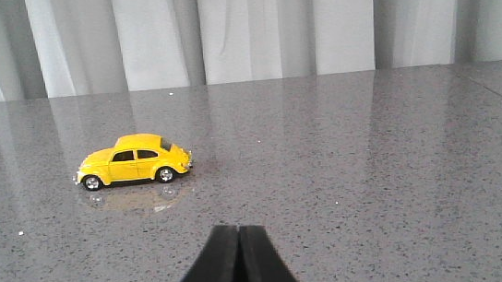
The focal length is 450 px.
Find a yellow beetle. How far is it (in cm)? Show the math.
Location: (139, 155)
Edge pixels: (81, 166), (191, 153)
Apparent span = sqrt((191 - 81)^2 + (166 - 153)^2) = 111 px
Actual span ≈ 10.3 cm
Depth = focal length * actual span / apparent span = 450 * 10.3 / 111 = 41.8 cm
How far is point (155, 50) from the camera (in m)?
0.742
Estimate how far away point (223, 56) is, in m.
0.736
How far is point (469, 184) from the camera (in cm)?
38.0
